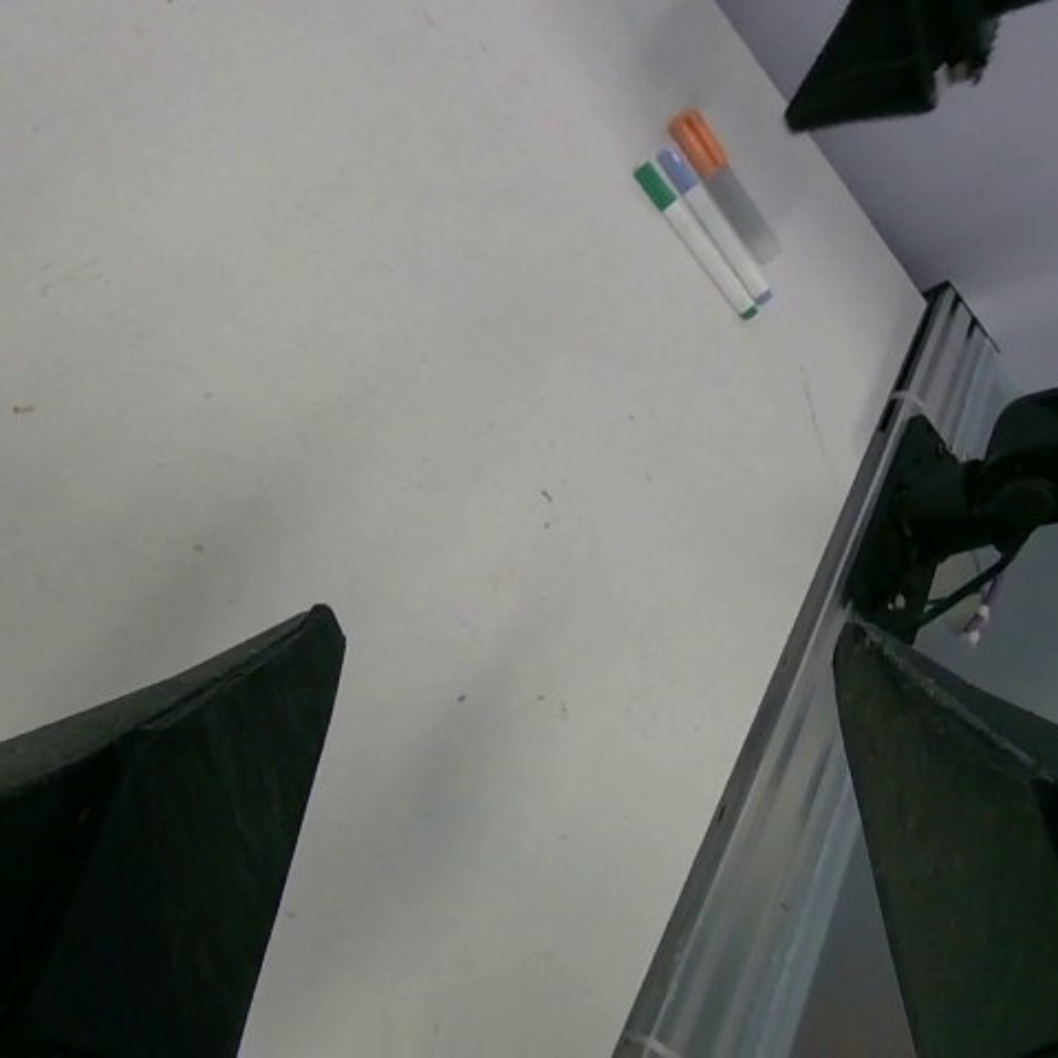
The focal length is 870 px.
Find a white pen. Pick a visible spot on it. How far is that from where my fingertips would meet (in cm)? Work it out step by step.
Where the fingertips would meet: at (586, 637), depth: about 14.9 cm
White pen: at (684, 177), depth: about 58.2 cm
Forward = object depth - fingertip depth = 58.2 - 14.9 = 43.3 cm
Right of the fingertips: about 4.9 cm
Down from the fingertips: about -25.9 cm
Distance = sqrt(forward^2 + right^2 + down^2) = sqrt(43.3^2 + 4.9^2 + (-25.9)^2) = 50.7 cm
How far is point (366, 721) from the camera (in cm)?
35.5
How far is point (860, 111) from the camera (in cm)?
43.1
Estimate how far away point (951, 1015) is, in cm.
9.8
